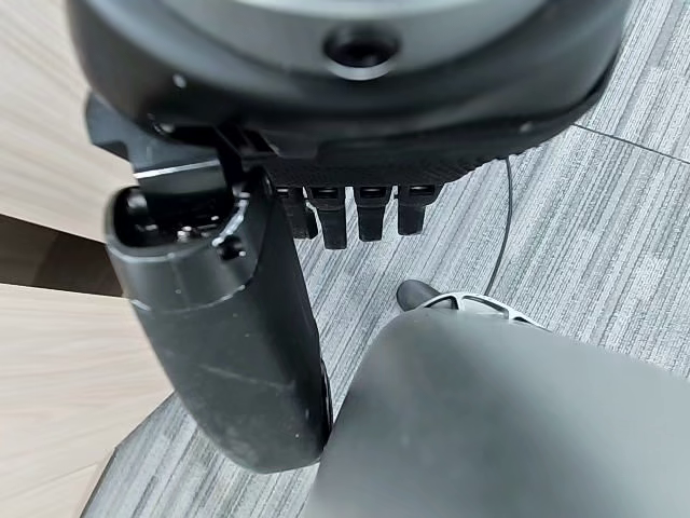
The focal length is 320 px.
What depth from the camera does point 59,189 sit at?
389 millimetres

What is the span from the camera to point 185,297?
0.177 ft

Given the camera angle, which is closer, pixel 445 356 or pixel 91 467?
pixel 445 356

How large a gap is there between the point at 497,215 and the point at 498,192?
0.138 ft

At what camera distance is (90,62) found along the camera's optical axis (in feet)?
0.154

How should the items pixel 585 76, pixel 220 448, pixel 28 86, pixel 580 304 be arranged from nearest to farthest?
1. pixel 585 76
2. pixel 220 448
3. pixel 28 86
4. pixel 580 304

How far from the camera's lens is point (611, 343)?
0.516 meters

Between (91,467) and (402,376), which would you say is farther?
(91,467)

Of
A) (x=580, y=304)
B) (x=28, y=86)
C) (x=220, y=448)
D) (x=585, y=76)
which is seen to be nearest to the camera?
(x=585, y=76)

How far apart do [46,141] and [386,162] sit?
46.4 cm

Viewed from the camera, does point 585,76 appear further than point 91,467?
No

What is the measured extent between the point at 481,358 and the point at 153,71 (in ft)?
0.309

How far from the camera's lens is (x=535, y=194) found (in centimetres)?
56.9

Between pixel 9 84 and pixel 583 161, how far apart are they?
2.560ft

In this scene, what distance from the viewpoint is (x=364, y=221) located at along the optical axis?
0.507 feet

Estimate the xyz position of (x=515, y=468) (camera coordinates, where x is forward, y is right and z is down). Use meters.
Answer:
(0.062, 0.033, 0.037)

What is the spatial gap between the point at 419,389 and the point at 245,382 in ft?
0.151

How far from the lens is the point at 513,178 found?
581 mm

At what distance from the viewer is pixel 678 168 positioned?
0.529m

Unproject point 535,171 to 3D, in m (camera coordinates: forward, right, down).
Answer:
(0.575, 0.338, -0.178)

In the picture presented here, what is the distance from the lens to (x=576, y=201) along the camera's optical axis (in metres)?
0.555

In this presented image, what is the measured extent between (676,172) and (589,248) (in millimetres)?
189

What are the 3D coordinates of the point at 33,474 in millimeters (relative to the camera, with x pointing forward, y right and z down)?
(501, -480, 313)
